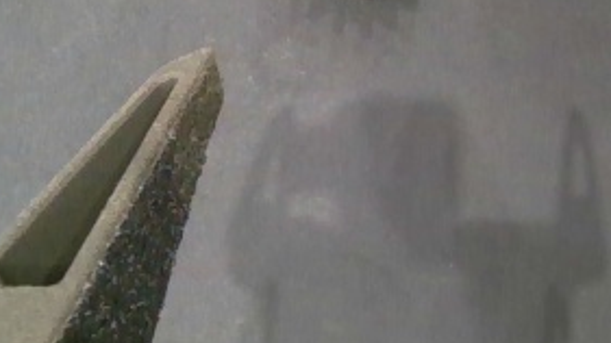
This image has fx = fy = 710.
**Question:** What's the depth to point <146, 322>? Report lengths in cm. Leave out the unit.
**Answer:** 10.2

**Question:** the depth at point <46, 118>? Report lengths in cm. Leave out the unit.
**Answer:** 25.7

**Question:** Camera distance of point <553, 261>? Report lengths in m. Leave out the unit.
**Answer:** 0.248

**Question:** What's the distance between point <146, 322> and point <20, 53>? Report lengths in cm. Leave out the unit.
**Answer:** 18.1

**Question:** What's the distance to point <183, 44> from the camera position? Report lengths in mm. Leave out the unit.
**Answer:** 251

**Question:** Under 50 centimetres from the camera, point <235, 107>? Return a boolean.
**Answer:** true

